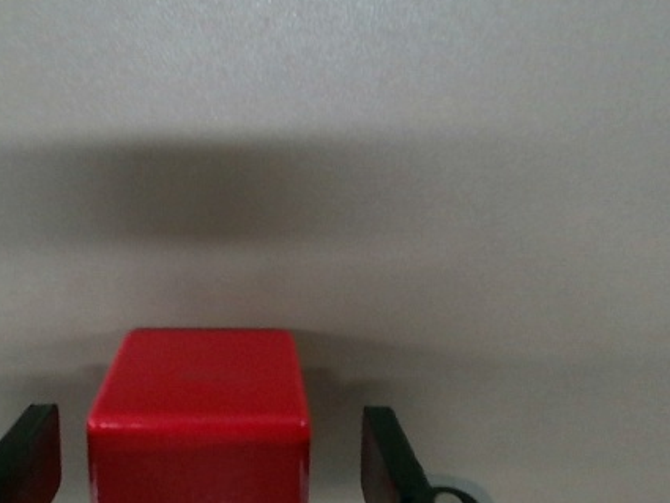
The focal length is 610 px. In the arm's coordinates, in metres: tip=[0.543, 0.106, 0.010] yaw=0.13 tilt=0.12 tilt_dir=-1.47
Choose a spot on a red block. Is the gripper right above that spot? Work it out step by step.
Red block: at (196, 443)
Where the gripper would land: (210, 428)
Gap right in the image: about -0.001 m
Gap up in the image: about 0.013 m (as if seen from straight overhead; perspective puts the point's pixel below the landing spot)
Image right, in the arm's axes = (cos(yaw), sin(yaw)) = (cos(0.13), sin(0.13)) = (0.992, 0.130)
Image up, in the arm's axes = (-sin(yaw), cos(yaw)) = (-0.130, 0.992)
Move = gap right * image right + gap up * image up = -0.001 * (0.992, 0.130) + 0.013 * (-0.130, 0.992) = (-0.003, 0.013) m
Goal = tip + move = (0.543, 0.106) + (-0.003, 0.013) = (0.540, 0.119) m
Distance to move = sqrt((-0.003)^2 + 0.013^2) = 0.013 m
Lined up (within 0.02 m)? 0.013 < 0.02, so yes
